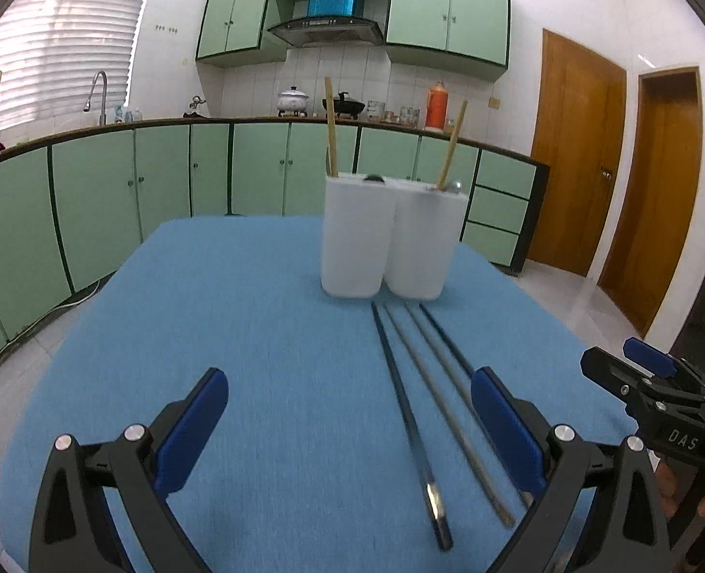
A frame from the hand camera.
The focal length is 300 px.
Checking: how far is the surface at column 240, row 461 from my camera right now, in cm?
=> 14.0 cm.
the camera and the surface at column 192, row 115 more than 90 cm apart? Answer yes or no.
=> yes
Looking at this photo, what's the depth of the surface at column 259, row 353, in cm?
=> 22.4 cm.
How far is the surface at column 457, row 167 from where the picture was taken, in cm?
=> Close to 159.2 cm.
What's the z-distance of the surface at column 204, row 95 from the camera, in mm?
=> 1958 mm from the camera.
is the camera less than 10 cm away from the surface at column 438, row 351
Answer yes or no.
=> no
